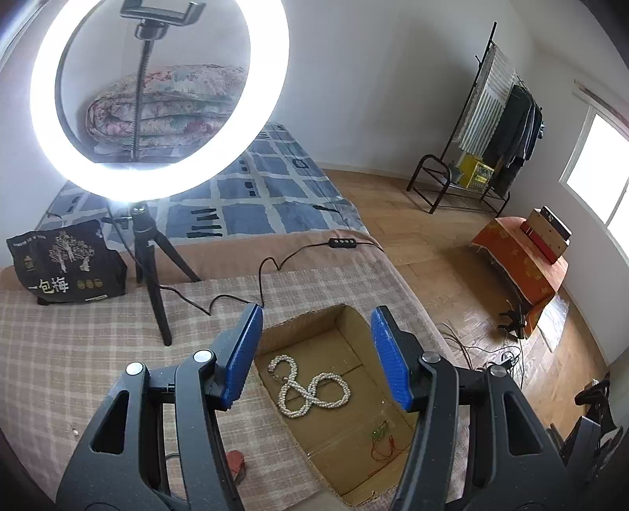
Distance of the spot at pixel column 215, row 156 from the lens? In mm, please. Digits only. 201
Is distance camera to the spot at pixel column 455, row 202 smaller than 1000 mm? no
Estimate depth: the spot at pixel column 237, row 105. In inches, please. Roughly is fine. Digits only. 7
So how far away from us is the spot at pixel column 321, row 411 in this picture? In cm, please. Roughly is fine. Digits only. 28
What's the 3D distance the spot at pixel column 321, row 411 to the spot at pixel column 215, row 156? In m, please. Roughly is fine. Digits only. 0.34
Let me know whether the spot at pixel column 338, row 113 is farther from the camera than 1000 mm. yes
